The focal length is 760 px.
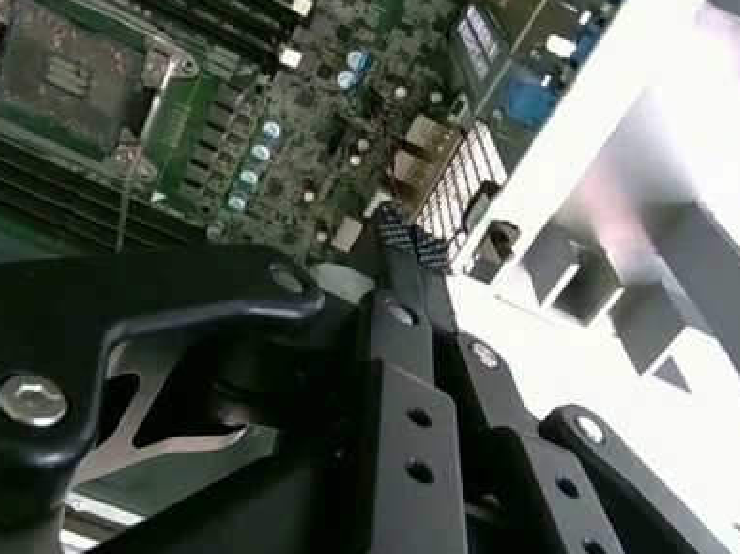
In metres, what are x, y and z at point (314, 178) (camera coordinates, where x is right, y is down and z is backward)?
(-0.026, -0.046, -0.362)

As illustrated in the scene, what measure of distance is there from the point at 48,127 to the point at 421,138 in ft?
0.563

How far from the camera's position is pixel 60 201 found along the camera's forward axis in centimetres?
36.6

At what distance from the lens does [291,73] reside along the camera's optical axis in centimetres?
33.8

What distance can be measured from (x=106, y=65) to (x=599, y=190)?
0.790ft

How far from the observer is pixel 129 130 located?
13.74 inches

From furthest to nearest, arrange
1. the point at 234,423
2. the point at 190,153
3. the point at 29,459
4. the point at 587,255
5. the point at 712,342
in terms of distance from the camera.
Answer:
the point at 712,342 > the point at 587,255 > the point at 190,153 > the point at 234,423 > the point at 29,459

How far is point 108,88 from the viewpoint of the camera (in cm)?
33.9

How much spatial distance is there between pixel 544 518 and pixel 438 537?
1.7 centimetres

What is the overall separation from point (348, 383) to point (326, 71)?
0.257 m

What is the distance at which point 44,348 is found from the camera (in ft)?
0.255

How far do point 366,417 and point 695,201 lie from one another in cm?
34.3

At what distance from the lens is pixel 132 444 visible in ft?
0.328

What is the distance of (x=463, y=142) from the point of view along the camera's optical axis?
1.040ft

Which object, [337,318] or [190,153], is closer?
[337,318]

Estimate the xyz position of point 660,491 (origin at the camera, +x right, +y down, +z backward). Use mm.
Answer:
(41, 30, -107)

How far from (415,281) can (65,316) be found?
2.86 inches

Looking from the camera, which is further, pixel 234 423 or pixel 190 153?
pixel 190 153

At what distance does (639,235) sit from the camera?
0.395 m

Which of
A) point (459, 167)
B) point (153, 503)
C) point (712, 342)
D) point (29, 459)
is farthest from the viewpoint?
point (712, 342)

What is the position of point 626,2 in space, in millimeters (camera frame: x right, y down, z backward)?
(60, -64, -181)

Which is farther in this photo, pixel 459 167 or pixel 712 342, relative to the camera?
pixel 712 342

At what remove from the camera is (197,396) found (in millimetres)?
105
